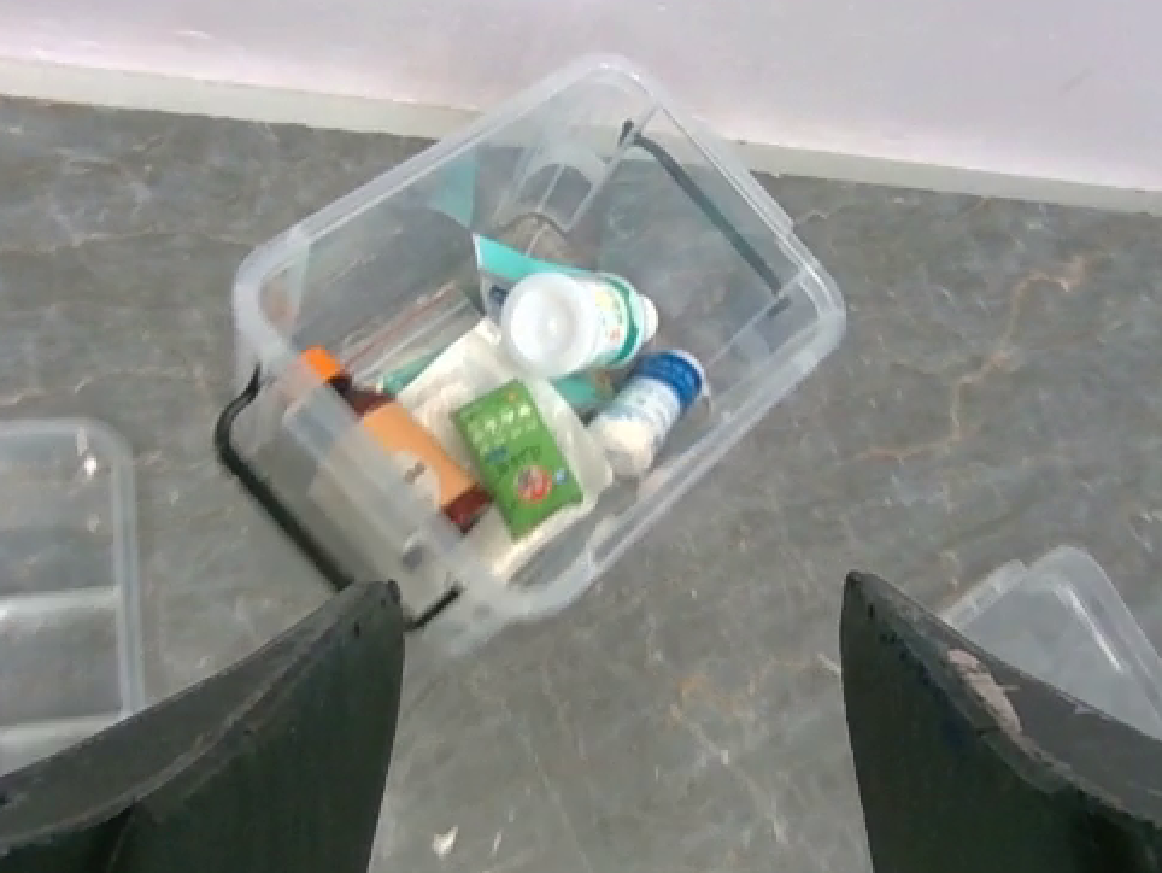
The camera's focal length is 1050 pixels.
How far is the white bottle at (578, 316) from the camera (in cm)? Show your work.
Actual span ≈ 4.1 cm
Opposite edges: (578, 276), (578, 370)
Span in the image = 370 - 276 = 94 px
Depth = focal length * actual span / span in the image = 1050 * 4.1 / 94 = 45.8 cm
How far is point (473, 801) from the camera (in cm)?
45.0
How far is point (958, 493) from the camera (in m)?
0.605
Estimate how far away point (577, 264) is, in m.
0.556
